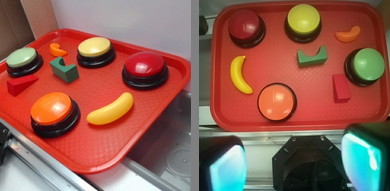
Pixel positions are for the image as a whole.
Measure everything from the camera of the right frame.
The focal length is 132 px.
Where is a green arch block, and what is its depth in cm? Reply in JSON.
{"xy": [312, 58], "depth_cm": 28.6}
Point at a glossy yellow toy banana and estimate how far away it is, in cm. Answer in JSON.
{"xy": [239, 74], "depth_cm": 29.0}
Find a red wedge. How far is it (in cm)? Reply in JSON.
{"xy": [341, 88], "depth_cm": 29.0}
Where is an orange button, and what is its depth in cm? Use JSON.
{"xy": [276, 101], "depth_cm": 26.4}
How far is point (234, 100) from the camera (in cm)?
29.5
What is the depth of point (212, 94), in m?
0.284
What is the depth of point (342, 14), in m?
0.319
